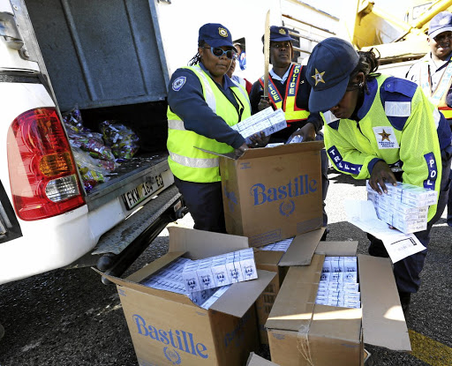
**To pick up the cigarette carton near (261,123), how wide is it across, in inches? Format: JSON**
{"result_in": 4.1}

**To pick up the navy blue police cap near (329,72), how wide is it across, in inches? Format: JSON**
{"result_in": 6.1}

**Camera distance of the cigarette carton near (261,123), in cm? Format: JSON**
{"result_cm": 158.6}

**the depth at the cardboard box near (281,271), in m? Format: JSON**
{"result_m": 1.476}

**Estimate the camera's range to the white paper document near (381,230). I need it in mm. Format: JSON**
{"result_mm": 1348}

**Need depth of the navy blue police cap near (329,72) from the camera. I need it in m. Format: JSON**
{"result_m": 1.252}

